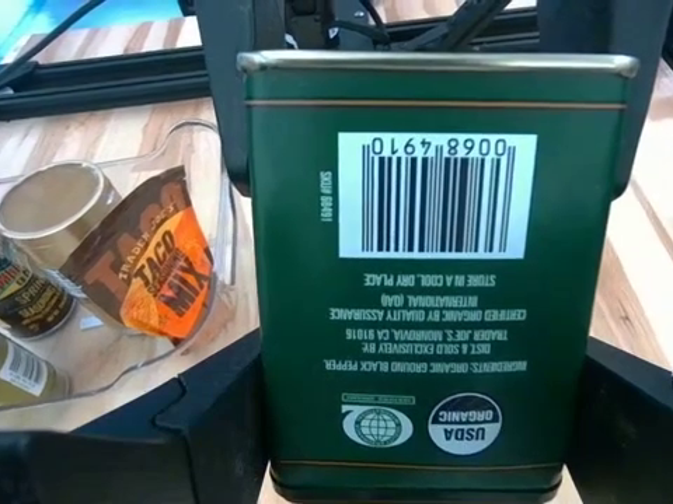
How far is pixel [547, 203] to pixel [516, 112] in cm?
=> 1.4 cm
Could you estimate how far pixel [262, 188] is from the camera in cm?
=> 6.9 cm
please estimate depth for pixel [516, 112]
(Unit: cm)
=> 6.1 cm
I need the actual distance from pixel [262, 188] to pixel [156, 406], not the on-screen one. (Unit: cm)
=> 3.5 cm
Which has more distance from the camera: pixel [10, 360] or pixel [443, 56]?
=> pixel [10, 360]
